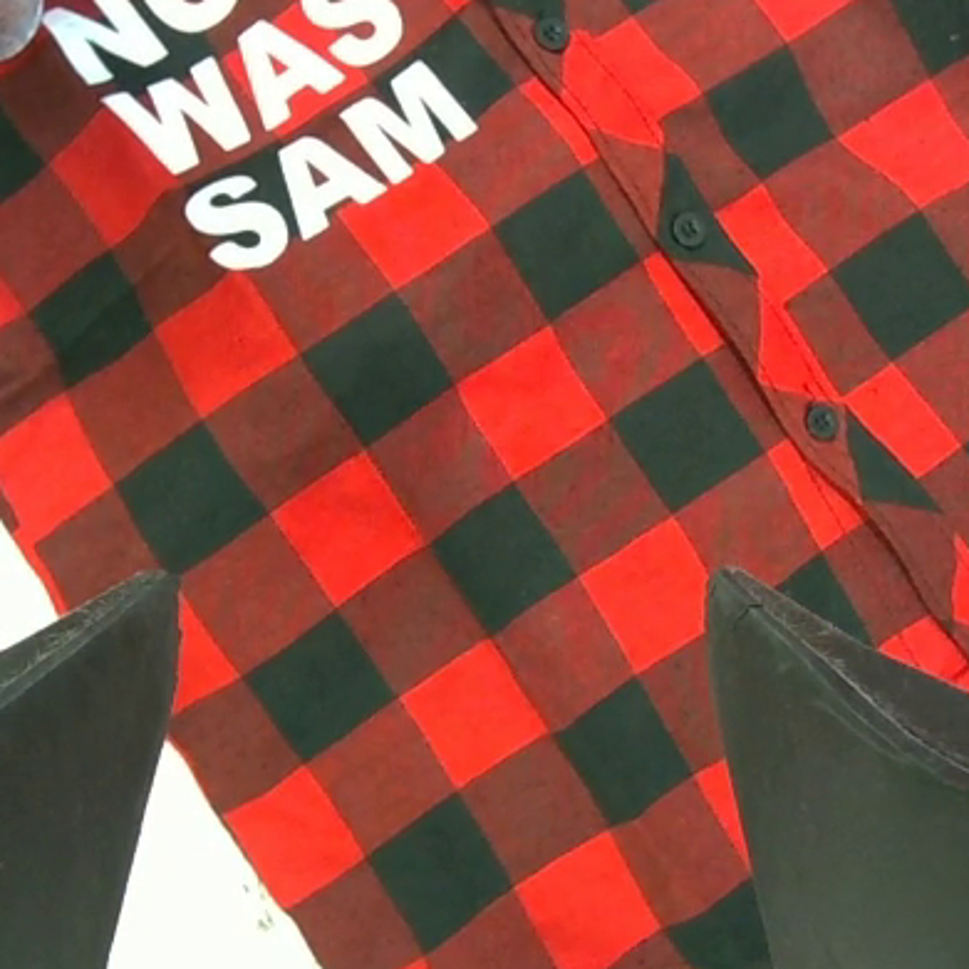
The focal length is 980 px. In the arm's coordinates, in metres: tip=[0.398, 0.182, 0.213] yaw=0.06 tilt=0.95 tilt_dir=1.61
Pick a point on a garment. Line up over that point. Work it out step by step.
Garment: pixel (439, 261)
Spot straight below the gripper: (442, 568)
Gap right in the picture ≈ 0.000 m
Gap up in the picture ≈ 0.103 m
Picture right, in the arm's axes = (cos(yaw), sin(yaw)) = (cos(0.06), sin(0.06)) = (0.998, 0.060)
Picture up, in the arm's axes = (-sin(yaw), cos(yaw)) = (-0.060, 0.998)
Move = gap right × picture right + gap up × picture up = 0.000 × (0.998, 0.060) + 0.103 × (-0.060, 0.998) = (-0.006, 0.103) m
Target = tip + move = (0.398, 0.182) + (-0.006, 0.103) = (0.392, 0.285) m
Distance to move = √((-0.006)² + 0.103²) = 0.103 m
Lined up to begin with (within 0.02 m)? 0.103 ≥ 0.02, so no
